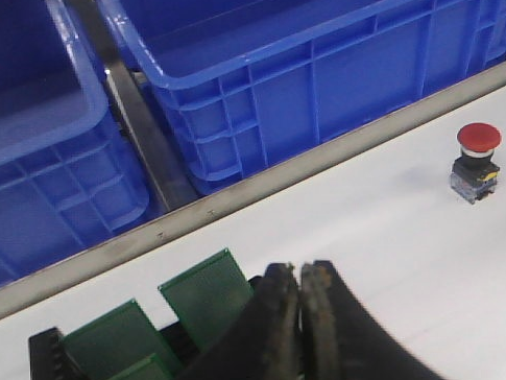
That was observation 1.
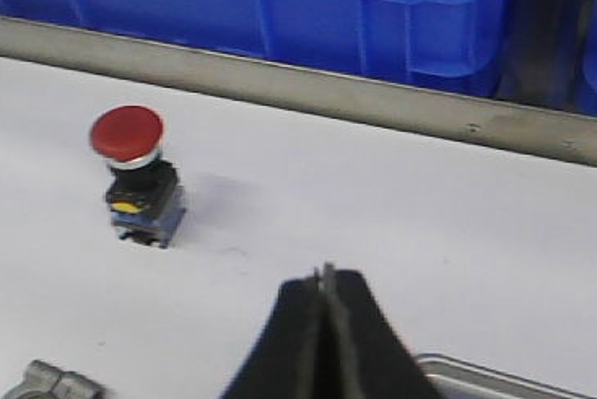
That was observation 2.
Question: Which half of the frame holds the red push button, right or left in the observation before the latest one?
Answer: right

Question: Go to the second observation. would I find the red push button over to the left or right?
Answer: left

